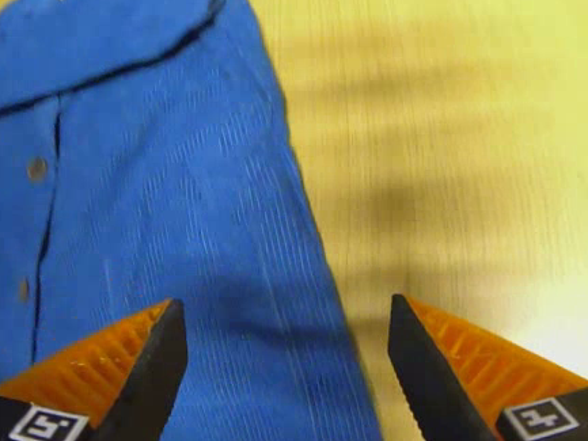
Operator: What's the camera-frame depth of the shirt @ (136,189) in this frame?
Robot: 27.5 cm
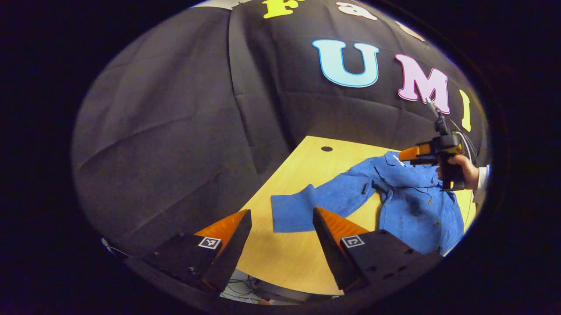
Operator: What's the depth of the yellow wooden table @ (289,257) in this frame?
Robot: 21.2 cm
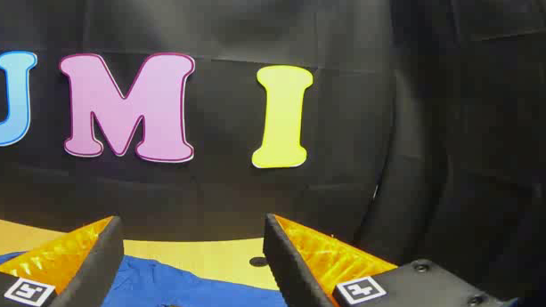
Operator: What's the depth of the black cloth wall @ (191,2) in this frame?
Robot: 62.1 cm
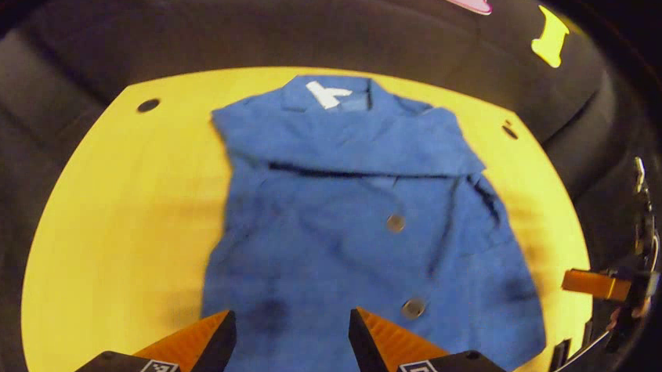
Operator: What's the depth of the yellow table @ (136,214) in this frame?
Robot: 25.9 cm
